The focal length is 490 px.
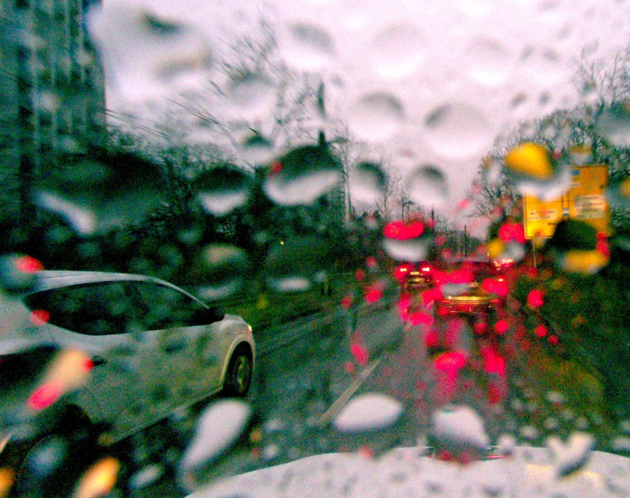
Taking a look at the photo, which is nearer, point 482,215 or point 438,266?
point 438,266

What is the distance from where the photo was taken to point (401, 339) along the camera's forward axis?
11299 mm

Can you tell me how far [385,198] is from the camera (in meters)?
34.2

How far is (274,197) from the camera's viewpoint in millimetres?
37838

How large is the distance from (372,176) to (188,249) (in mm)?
34573

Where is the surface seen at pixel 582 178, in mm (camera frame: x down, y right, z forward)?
(-2934, 10913, 18280)

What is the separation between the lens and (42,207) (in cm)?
6598

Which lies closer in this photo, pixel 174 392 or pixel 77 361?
pixel 77 361

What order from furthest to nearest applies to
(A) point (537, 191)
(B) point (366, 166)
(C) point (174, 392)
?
(B) point (366, 166) → (A) point (537, 191) → (C) point (174, 392)

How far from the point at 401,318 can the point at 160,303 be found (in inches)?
292

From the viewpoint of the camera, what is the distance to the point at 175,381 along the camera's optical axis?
4.80 metres

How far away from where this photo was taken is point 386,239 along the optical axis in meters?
34.3

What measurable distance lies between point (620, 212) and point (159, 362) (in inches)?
741

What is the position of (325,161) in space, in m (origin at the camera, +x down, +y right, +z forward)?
(-3.44, 0.61, 20.31)

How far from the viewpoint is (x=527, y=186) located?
19.2 meters

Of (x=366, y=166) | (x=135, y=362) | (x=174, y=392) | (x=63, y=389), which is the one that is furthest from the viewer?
(x=366, y=166)

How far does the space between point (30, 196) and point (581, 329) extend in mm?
62798

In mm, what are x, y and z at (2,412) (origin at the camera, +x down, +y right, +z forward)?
(881, -1613, 3252)

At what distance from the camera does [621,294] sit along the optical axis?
556 inches

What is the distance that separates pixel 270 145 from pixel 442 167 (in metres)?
8.45

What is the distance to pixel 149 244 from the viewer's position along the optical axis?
51.8 meters

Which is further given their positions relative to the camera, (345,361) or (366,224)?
(366,224)

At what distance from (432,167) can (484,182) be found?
2.32 m
